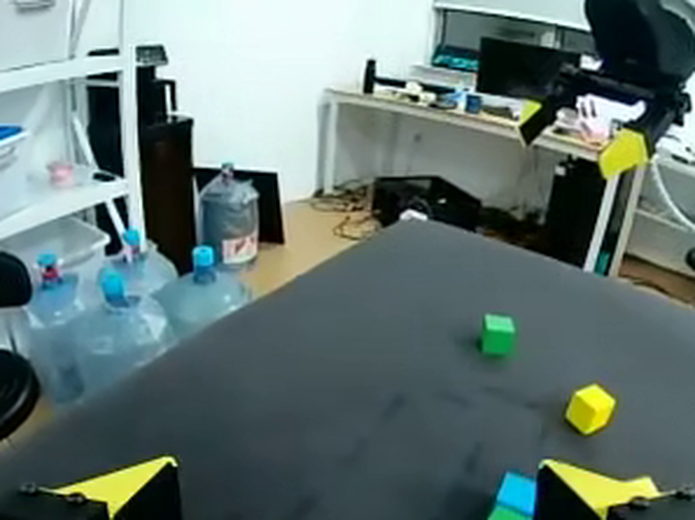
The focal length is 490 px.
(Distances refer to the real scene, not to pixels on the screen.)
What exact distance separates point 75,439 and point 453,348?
0.38 metres

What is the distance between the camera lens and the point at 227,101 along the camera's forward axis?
223.7cm

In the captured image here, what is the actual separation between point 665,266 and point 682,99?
2.71m

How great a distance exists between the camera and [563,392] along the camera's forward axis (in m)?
0.44

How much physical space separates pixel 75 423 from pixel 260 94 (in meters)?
2.26

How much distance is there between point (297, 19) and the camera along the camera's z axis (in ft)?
7.72

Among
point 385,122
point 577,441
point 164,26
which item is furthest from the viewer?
point 385,122

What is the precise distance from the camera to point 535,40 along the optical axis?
2.70 m

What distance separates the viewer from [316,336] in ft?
1.67

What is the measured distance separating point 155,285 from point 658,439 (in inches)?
49.82

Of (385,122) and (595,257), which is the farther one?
(385,122)

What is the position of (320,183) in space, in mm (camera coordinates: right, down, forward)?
(-165, -475, 3003)

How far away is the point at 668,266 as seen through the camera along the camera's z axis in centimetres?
245.3

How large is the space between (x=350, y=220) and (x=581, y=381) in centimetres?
232.7

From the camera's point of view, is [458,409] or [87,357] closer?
[458,409]

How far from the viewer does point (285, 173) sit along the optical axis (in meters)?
2.73

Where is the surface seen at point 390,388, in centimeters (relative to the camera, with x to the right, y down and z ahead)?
(4.0, 11.8, 44.2)

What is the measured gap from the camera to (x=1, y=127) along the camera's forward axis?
3.811ft

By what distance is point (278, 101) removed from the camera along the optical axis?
248.3cm

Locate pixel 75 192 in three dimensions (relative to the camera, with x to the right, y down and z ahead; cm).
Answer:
(-84.3, -22.0, 135.3)

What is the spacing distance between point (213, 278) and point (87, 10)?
1.07 m

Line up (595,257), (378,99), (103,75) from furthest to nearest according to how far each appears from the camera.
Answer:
(378,99), (595,257), (103,75)
